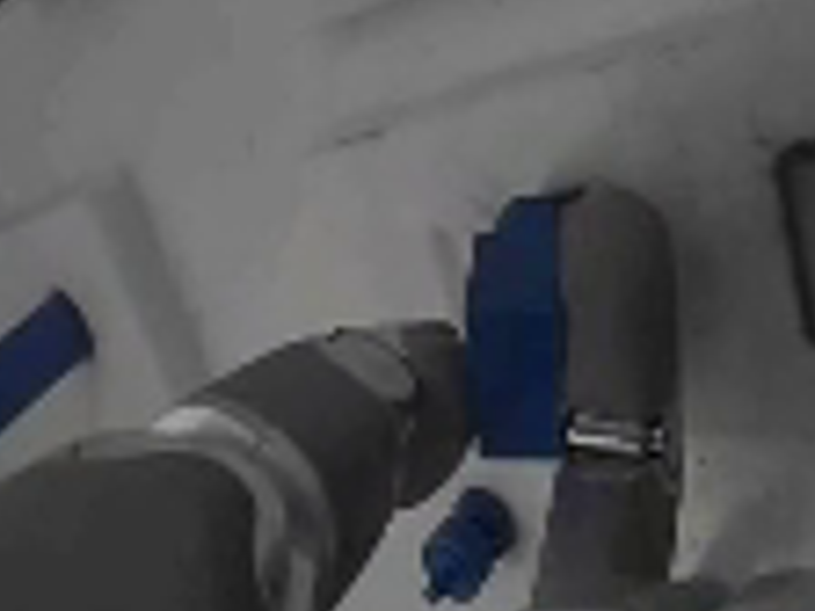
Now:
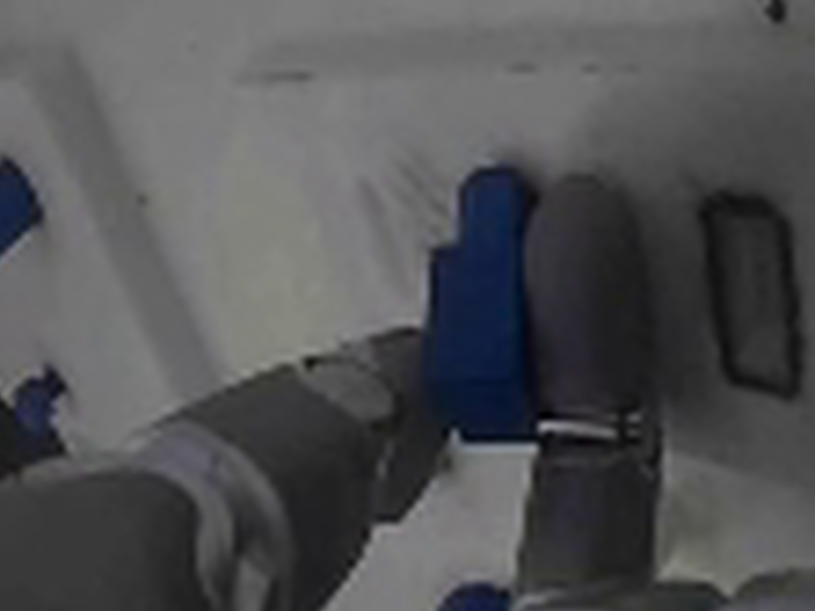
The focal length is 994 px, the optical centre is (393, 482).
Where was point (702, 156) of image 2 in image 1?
[771, 113]
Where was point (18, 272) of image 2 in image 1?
[60, 409]
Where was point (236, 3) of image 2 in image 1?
[303, 89]
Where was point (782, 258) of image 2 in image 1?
out of view
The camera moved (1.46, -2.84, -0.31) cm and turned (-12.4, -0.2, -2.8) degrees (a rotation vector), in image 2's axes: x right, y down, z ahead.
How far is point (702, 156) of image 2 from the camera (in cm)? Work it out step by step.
Match in image 1: (771, 113)
Lens distortion: too large to triangulate
Depth by eye ~ 10.9 cm
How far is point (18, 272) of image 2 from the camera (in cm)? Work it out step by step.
Match in image 1: (60, 409)
Lens distortion: too large to triangulate
Depth by eye ~ 26.2 cm
